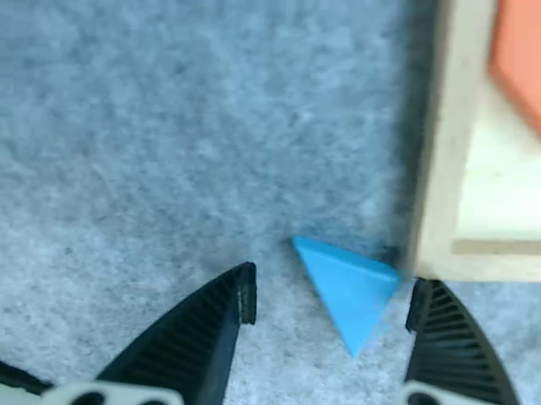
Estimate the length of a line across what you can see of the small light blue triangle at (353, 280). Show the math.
Actual size: about 2.2 cm
Edges: (321, 298), (384, 264)
Size in the image = sqrt((384 - 321)^2 + (298 - 264)^2) = 72 px
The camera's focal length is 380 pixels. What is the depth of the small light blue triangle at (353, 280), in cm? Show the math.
Distance from the camera = focal length * actual size / size in the image = 380 * 2.2 / 72 = 11.6 cm
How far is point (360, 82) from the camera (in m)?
0.10
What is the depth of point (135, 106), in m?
0.10
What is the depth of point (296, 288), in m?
0.12
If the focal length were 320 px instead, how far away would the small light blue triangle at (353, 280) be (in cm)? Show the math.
Distance from the camera = focal length * actual size / size in the image = 320 * 2.2 / 72 = 9.8 cm
